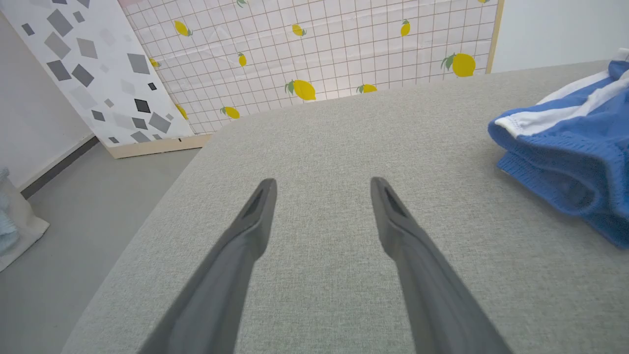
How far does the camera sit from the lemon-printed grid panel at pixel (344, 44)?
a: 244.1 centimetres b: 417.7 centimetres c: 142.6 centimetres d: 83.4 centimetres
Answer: d: 83.4 centimetres
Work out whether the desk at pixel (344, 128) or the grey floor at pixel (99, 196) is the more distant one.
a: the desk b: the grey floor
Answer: b: the grey floor
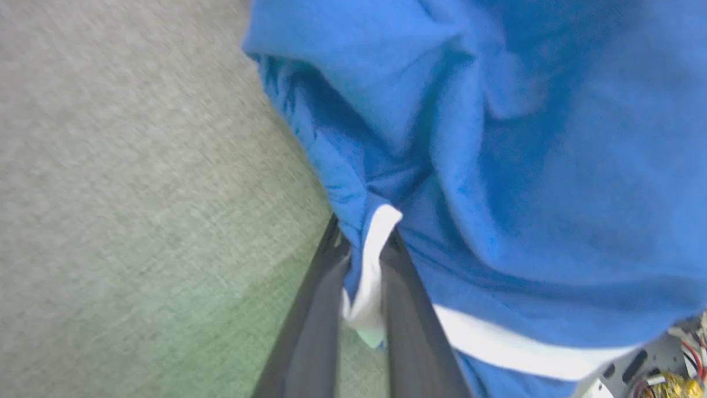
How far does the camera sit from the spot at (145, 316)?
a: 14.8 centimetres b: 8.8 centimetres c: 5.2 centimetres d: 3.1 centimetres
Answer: b: 8.8 centimetres
